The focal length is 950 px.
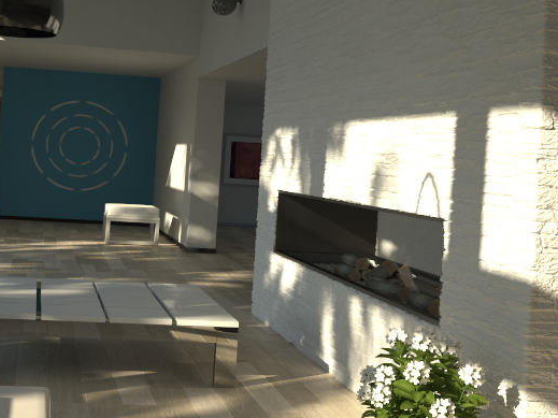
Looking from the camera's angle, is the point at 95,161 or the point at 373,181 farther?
the point at 95,161

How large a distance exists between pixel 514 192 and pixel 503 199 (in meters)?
0.08

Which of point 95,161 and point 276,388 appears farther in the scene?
point 95,161

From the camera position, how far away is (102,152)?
44.9 ft

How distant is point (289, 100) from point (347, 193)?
1.37 metres

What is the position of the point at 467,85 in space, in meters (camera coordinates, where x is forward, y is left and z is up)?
(3.56, -0.69, 0.46)

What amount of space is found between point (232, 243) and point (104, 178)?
2.63 m

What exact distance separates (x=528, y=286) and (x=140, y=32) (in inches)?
311

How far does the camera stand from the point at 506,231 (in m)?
3.23

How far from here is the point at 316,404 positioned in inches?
170

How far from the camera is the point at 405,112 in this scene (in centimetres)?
413

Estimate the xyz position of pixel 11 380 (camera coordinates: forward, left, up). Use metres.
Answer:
(4.25, 1.20, -0.77)

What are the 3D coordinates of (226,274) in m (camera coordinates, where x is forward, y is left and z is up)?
(8.84, 0.49, -0.60)

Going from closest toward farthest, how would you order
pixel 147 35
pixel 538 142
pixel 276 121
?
pixel 538 142, pixel 276 121, pixel 147 35

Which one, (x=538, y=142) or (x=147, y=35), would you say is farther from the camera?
(x=147, y=35)

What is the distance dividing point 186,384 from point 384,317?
98 centimetres

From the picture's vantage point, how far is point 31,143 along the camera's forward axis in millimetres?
13445

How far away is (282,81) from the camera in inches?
245

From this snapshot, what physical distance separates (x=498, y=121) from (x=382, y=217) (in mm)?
6930

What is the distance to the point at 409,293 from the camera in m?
4.78

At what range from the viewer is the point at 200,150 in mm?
10592

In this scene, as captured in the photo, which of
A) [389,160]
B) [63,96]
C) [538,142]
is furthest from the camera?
[63,96]

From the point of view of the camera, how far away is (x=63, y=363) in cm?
468
